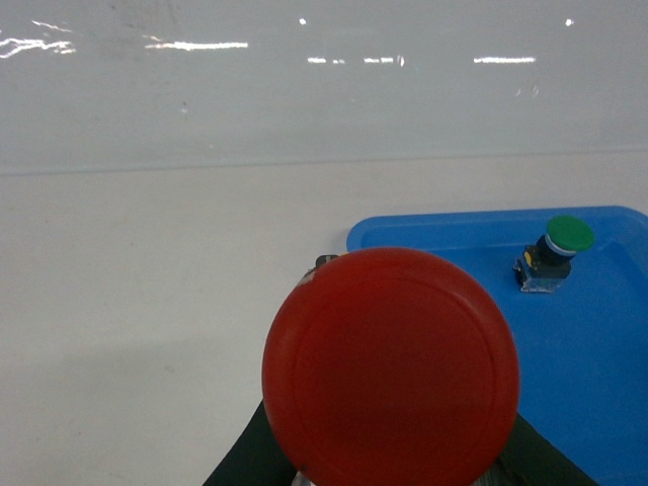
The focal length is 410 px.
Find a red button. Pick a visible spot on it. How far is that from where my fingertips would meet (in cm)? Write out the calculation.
Where the fingertips would meet: at (370, 347), depth ≈ 10.0 cm
Red button: at (392, 368), depth ≈ 6.3 cm
Forward = object depth - fingertip depth = 6.3 - 10.0 = -3.7 cm
Right of the fingertips ≈ 0.0 cm
Down from the fingertips ≈ -0.5 cm
Total distance = sqrt(forward^2 + right^2 + down^2) = sqrt((-3.7)^2 + 0.0^2 + (-0.5)^2) = 3.7 cm
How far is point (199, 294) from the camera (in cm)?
37.6
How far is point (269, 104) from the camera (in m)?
0.47
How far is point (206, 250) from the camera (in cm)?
40.7
